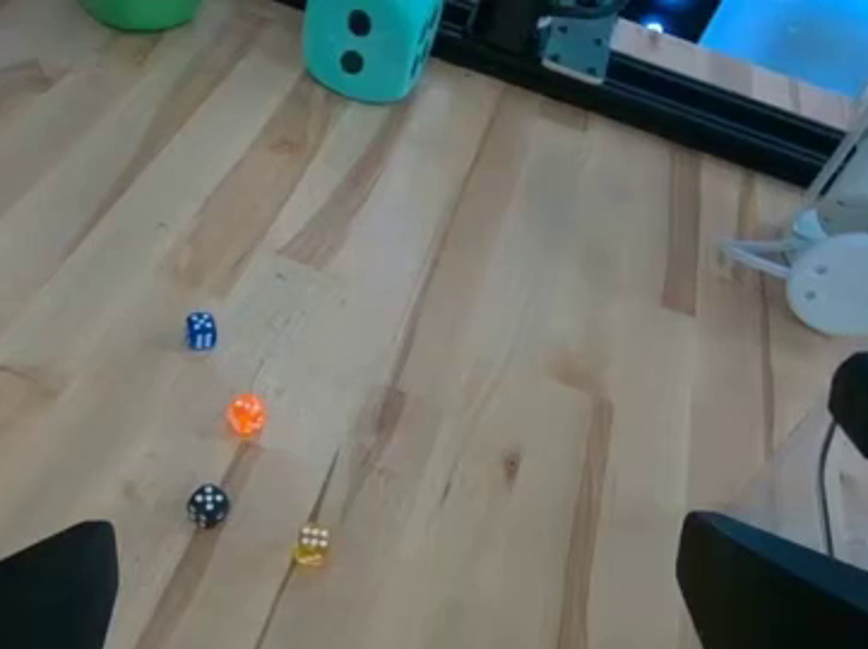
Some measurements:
Judging by the picture, is the orange die near (x=246, y=409) right of the gripper or left of it? Answer in JSON.
Answer:
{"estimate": "left"}
In the camera's frame, what displacement brings the blue die near (x=198, y=323) to where the orange die near (x=246, y=409) is? Give left/right, up/down and forward/back. Give it in cm. Round it. Count right and down and forward as positive. Answer in JSON.
Answer:
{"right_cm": 3, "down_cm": 4, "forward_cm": -2}
